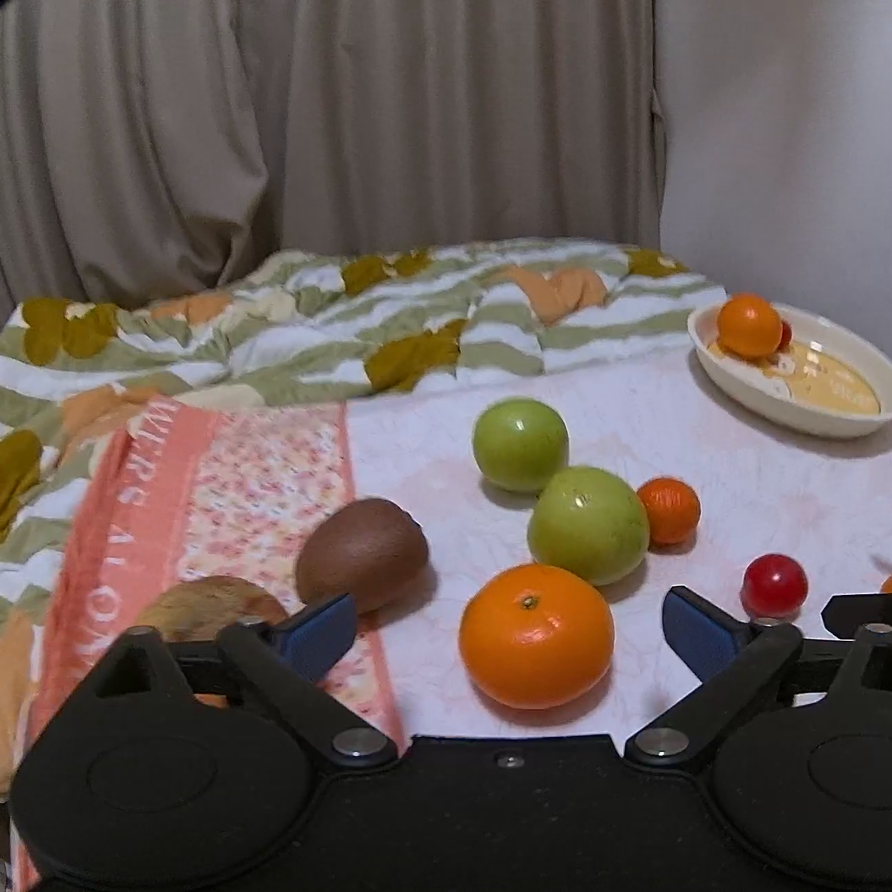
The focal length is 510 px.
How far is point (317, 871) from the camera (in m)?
0.038
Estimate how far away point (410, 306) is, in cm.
91.9
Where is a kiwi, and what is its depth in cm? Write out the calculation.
Location: (368, 552)
Opposite edges: (331, 515), (385, 604)
Size in pixels = √((385 − 331)² + (604 − 515)²) = 104 px
Actual size ≈ 4.6 cm
Distance from the camera = focal length × actual size / size in pixels = 510 × 4.6 / 104 = 22.6 cm
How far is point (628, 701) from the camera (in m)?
0.193
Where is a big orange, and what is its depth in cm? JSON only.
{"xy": [536, 633], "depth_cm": 17.4}
